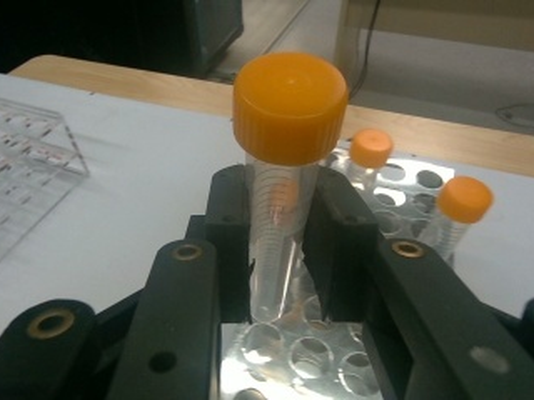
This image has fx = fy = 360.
### Do you know how wide the orange screw cap near 371,142 is? No need to be exact. Say it as you would aloud.
two centimetres

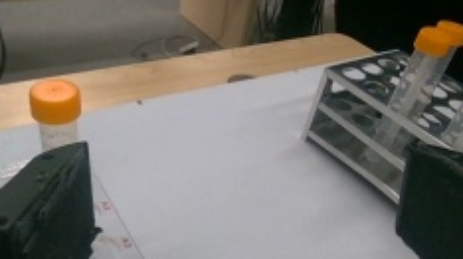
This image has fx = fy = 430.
### Do you know how wide the orange cap near 54,93 is? No need to be exact. Say it as you would aloud.
two centimetres

